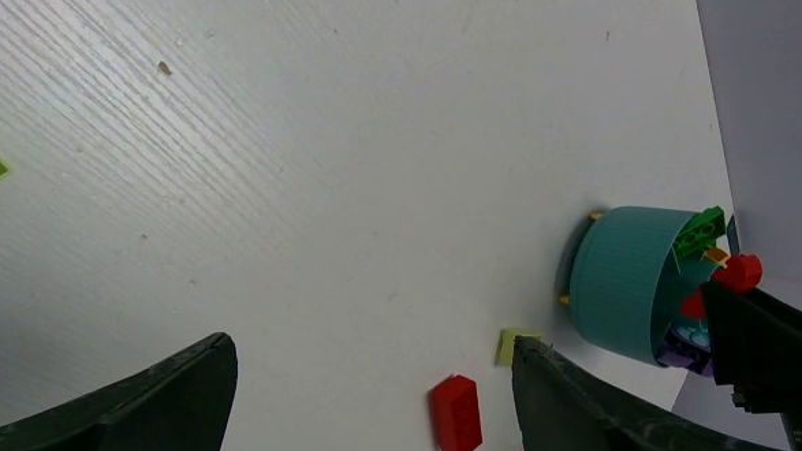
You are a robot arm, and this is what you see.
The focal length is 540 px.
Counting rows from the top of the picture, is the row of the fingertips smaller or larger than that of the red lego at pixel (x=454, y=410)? smaller
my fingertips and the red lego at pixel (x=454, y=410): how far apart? 11.3 in
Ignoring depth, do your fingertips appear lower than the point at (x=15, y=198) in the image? yes
